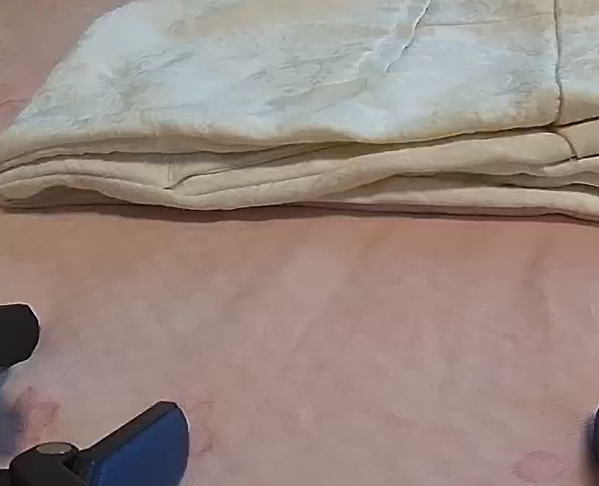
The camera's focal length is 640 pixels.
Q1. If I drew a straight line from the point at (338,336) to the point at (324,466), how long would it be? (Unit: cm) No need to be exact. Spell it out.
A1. Four centimetres.

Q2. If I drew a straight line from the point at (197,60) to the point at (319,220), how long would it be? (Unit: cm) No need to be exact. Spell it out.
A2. Eleven centimetres.

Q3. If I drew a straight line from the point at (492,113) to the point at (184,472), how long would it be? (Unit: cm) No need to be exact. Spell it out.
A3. Fourteen centimetres.

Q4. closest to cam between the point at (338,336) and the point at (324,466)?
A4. The point at (324,466).

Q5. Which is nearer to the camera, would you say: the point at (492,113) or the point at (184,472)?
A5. The point at (184,472).

